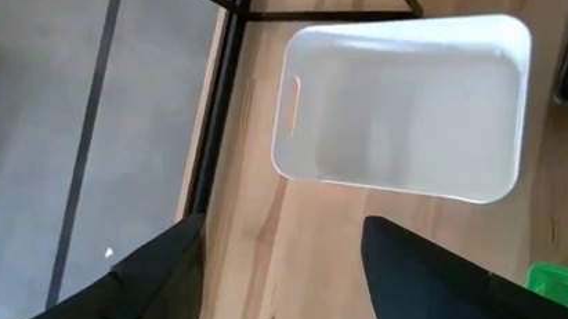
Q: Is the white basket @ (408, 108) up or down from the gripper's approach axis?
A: down
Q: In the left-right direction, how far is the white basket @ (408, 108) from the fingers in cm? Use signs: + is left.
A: -13.8
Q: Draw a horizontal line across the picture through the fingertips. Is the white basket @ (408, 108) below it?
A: no
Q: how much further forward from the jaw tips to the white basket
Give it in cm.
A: 32.3
